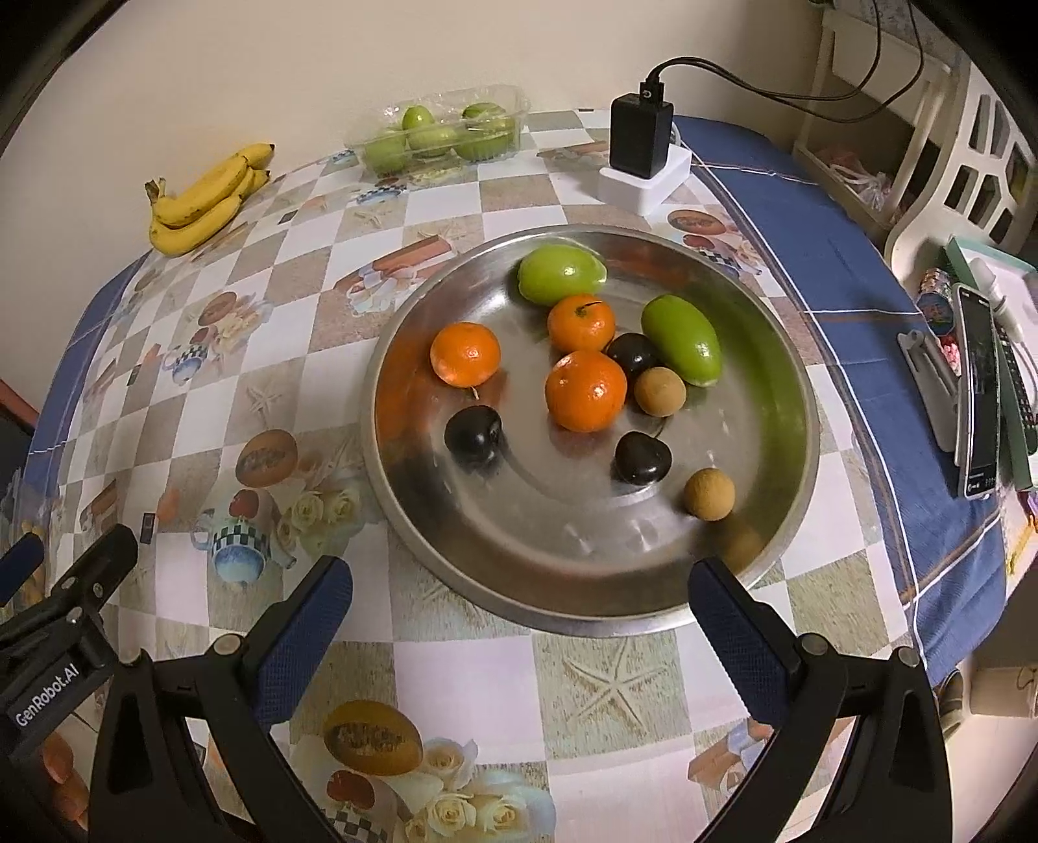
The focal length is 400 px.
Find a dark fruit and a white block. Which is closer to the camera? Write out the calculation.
Dark fruit: pixel (643, 458), depth ≈ 17.2 cm
White block: pixel (636, 194), depth ≈ 25.9 cm
Comparison: 17.2 < 25.9
Answer: dark fruit
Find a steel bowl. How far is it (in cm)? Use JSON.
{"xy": [549, 543], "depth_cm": 18.2}
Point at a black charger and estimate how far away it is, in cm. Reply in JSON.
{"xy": [639, 118], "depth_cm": 20.4}
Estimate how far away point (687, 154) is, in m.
0.27
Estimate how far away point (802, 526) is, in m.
0.17
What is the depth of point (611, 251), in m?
0.23
